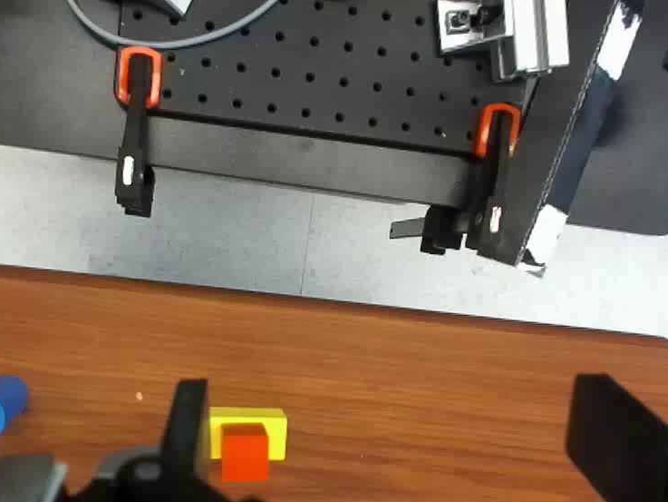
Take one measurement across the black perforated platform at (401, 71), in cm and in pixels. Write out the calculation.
Physical span ≈ 24.1 cm
Endpoints: (202, 46), (520, 87)
Span in the image = √((520 − 202)² + (87 − 46)²) = 321 px
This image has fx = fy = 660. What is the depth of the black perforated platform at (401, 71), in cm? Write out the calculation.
Depth = focal length × physical span / span in the image = 660 × 24.1 / 321 = 49.6 cm
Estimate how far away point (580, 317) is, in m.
1.274
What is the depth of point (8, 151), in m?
1.131
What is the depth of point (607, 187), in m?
0.564
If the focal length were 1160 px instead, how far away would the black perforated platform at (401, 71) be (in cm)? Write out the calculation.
Depth = focal length × physical span / span in the image = 1160 × 24.1 / 321 = 87.1 cm
